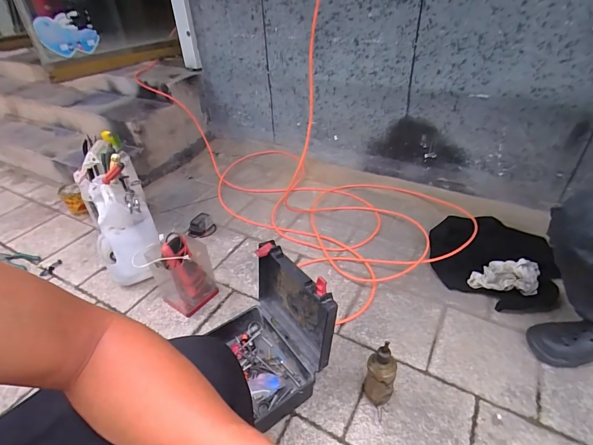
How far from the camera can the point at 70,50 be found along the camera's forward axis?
4.853 ft

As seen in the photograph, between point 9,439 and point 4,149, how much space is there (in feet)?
5.84

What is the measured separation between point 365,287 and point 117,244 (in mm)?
798

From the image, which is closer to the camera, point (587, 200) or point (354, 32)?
point (587, 200)

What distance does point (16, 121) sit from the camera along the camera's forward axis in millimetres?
1920

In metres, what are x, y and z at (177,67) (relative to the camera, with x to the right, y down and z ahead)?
(-0.623, -0.808, 1.773)

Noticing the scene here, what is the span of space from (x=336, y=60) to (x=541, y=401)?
1.35 meters

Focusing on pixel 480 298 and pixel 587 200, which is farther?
pixel 480 298

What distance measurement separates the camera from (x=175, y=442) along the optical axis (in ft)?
0.94

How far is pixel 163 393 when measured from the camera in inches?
12.11

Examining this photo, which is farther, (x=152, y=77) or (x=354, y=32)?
(x=152, y=77)

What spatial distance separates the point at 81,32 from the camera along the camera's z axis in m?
1.49

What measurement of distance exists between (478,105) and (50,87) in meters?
2.08

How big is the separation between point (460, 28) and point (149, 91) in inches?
55.40

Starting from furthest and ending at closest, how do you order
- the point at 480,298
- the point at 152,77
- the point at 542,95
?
the point at 152,77
the point at 542,95
the point at 480,298

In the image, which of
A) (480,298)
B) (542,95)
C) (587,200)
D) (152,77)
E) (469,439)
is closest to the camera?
(587,200)

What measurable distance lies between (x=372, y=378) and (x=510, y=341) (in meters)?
0.46

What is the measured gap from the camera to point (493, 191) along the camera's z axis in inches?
56.22

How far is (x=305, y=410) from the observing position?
0.82m

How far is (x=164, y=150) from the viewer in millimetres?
1746

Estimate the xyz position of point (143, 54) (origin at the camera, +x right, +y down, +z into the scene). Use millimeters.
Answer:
(-744, -818, 1656)

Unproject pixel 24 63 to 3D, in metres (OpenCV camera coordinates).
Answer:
(-1.579, -0.923, 1.973)

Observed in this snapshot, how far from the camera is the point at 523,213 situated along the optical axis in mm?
1303
